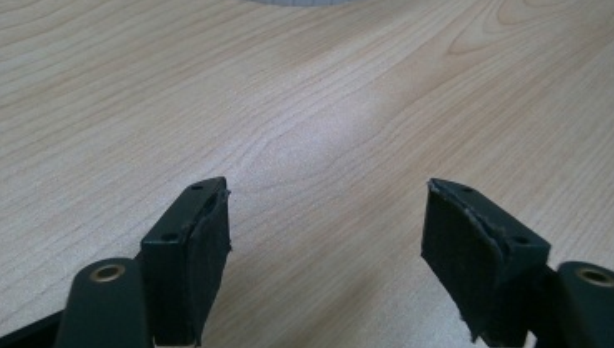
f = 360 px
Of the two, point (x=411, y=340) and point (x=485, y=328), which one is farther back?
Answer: point (x=411, y=340)
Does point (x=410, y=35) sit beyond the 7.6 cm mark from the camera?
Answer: yes
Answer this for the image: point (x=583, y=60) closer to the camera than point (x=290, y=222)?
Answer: no
